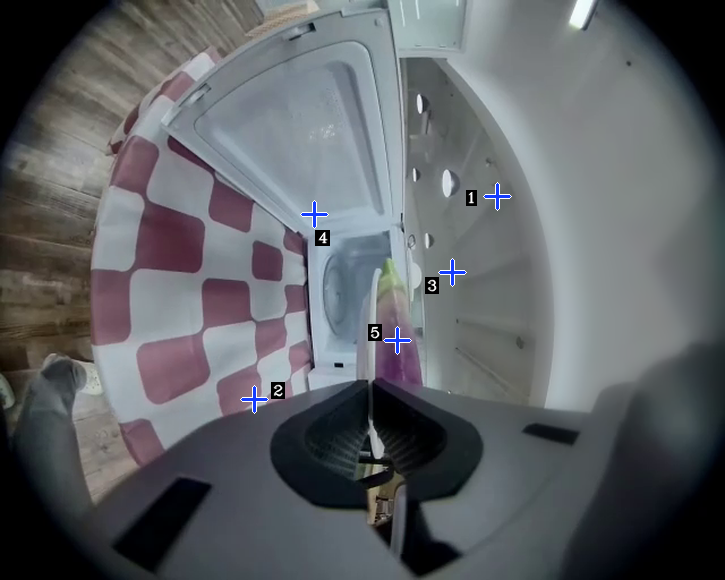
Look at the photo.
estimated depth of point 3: 4.9 m
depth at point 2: 0.2 m
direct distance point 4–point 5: 0.3 m
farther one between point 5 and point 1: point 1
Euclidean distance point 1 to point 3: 2.6 m
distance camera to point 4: 0.3 m
